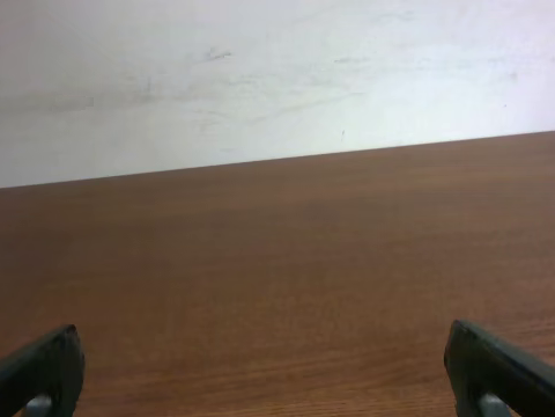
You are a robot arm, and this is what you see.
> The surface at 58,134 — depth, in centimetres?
Approx. 57.9 centimeters
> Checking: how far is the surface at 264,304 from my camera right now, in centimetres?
Approx. 34.3 centimeters
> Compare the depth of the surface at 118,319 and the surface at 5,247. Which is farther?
The surface at 5,247
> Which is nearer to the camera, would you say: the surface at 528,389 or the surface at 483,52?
The surface at 528,389
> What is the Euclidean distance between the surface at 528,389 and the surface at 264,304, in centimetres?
Approx. 28.6 centimeters
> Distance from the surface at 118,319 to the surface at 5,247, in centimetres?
Approx. 23.7 centimeters
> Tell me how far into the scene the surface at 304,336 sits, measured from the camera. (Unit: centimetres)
Approx. 30.8 centimeters
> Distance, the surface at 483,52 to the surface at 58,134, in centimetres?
Approx. 66.5 centimeters
